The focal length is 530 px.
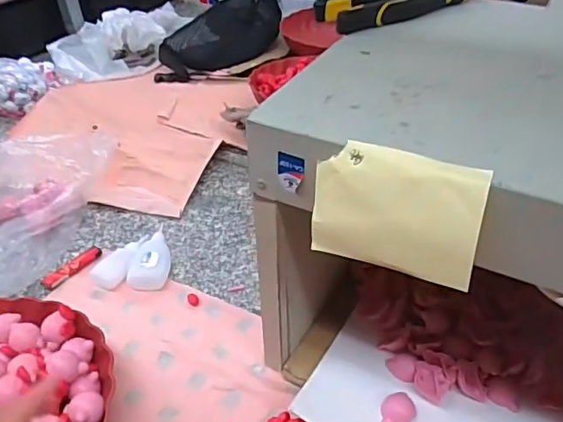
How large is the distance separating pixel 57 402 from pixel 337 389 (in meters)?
0.245

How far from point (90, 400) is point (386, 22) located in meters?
0.406

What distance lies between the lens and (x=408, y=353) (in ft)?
1.626

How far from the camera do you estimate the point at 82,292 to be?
59.2 cm

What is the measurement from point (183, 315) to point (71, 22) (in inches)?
32.21

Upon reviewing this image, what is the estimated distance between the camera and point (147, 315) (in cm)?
57.1

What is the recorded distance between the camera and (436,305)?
50.7 centimetres

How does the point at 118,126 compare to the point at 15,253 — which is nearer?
the point at 15,253

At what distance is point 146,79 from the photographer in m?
0.994

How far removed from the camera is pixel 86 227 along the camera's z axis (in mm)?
685

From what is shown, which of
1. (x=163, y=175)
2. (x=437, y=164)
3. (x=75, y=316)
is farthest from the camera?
(x=163, y=175)

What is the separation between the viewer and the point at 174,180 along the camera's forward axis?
75.0 cm

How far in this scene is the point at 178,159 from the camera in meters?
0.754

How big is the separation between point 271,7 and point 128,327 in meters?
0.879

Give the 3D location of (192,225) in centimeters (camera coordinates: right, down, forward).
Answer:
(-11.6, 1.9, 68.6)

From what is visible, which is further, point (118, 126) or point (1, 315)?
point (118, 126)

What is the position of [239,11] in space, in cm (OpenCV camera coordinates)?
(-9.3, -43.6, 116.0)

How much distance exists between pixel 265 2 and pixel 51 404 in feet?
3.270

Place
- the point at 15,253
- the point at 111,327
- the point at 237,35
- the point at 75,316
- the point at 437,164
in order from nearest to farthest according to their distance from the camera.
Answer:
the point at 437,164 → the point at 75,316 → the point at 111,327 → the point at 15,253 → the point at 237,35

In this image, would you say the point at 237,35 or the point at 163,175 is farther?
the point at 237,35

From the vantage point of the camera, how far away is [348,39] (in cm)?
43.9

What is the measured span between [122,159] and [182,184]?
108mm

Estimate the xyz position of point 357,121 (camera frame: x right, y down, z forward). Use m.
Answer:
(0.048, -0.057, 0.336)
